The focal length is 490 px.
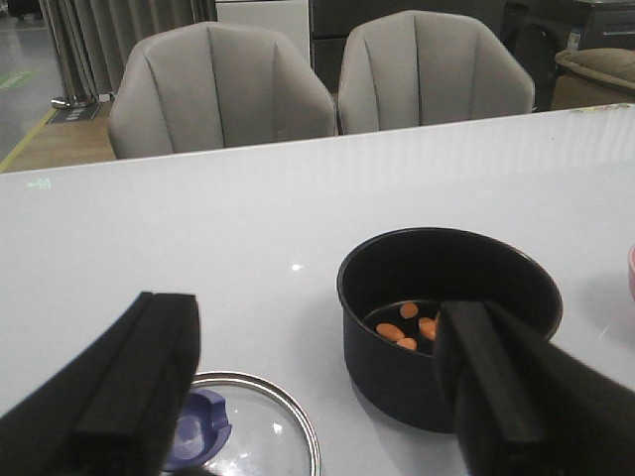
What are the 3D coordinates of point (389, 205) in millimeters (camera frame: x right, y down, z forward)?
(100, -14, 684)

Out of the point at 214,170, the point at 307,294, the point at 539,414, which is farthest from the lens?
the point at 214,170

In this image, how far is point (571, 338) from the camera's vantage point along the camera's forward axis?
17.37 inches

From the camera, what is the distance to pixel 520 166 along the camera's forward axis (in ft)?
2.565

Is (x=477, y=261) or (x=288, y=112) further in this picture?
(x=288, y=112)

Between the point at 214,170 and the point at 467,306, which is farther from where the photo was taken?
the point at 214,170

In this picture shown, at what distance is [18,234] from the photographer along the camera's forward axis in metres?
0.645

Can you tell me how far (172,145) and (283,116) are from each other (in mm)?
259

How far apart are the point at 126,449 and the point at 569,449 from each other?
6.5cm

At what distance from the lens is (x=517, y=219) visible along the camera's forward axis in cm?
63.8

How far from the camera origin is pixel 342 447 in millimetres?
363

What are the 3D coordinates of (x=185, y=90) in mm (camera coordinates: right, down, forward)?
(-298, -281, 1094)

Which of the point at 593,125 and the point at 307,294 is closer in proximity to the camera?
the point at 307,294

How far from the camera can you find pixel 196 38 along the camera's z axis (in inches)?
43.35

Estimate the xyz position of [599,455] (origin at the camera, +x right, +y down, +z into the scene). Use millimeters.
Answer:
(38, 32, 66)

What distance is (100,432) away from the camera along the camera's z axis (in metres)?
0.070

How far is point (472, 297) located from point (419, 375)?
15.2cm

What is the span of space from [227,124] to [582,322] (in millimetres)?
892

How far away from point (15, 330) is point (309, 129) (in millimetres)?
749

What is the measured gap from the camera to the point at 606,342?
1.430 ft

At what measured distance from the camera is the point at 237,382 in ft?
1.352

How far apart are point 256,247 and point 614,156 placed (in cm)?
60.9

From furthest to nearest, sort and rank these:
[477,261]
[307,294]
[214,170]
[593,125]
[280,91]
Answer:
[280,91], [593,125], [214,170], [307,294], [477,261]
